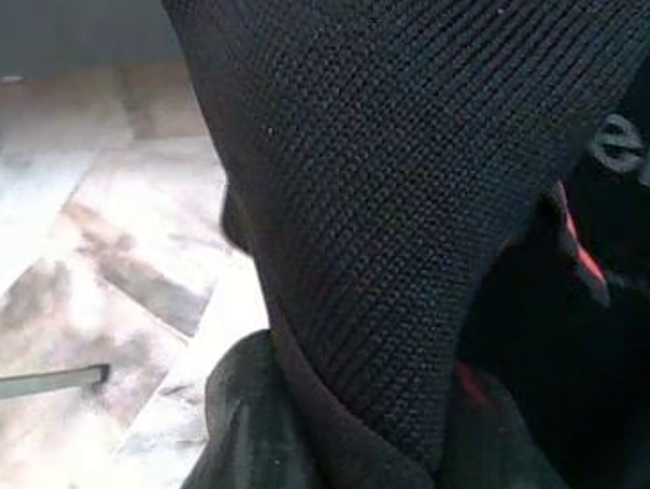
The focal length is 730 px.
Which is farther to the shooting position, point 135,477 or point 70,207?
point 70,207

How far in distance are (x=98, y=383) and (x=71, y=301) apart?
162mm

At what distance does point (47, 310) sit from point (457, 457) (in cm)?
108.1

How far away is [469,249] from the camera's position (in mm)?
65

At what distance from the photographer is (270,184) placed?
0.225ft

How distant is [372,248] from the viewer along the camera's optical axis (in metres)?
0.064

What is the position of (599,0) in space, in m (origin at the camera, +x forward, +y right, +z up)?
(0.066, 0.024, 0.021)

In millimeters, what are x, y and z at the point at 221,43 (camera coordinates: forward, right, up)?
(75, -11, 20)

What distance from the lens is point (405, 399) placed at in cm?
6.3

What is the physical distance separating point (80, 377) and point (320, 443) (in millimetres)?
885

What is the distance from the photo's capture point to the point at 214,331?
101.7 centimetres

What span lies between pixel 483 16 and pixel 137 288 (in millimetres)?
1060

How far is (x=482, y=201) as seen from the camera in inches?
2.57

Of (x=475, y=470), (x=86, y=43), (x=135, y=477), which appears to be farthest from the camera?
(x=86, y=43)

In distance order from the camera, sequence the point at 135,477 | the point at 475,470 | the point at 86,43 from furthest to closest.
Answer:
the point at 86,43 → the point at 135,477 → the point at 475,470

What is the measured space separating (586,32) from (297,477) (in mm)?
46

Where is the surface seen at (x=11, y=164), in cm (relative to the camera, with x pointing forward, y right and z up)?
(128.5, -56.2, 14.2)

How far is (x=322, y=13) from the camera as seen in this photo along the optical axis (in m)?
0.066

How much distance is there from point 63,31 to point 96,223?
0.991 feet

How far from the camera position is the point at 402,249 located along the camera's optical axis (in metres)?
0.063

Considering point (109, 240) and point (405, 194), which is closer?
point (405, 194)

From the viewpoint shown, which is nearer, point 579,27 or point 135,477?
point 579,27

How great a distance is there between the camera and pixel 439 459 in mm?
65
